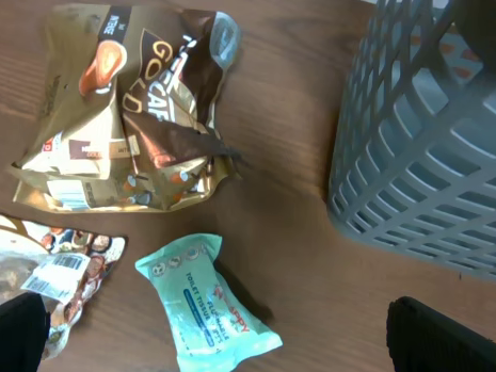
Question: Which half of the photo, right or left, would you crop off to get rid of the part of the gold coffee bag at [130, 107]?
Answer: left

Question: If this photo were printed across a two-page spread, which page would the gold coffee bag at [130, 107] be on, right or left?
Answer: left

